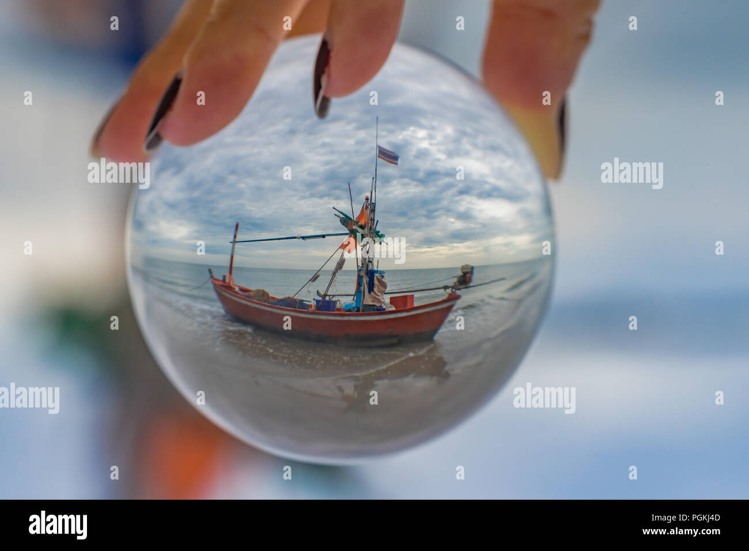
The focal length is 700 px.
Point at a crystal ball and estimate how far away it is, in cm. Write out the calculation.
Position in the image: (345, 259)
Edge pixels: (154, 354), (534, 166)
Span in the image = sqrt((534 - 154)^2 + (354 - 166)^2) = 424 px
Real span: about 8.0 cm
Distance from the camera = focal length * real span / span in the image = 700 * 8.0 / 424 = 13.2 cm
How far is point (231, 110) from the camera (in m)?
0.139
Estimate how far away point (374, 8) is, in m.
0.137
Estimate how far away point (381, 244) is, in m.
0.125
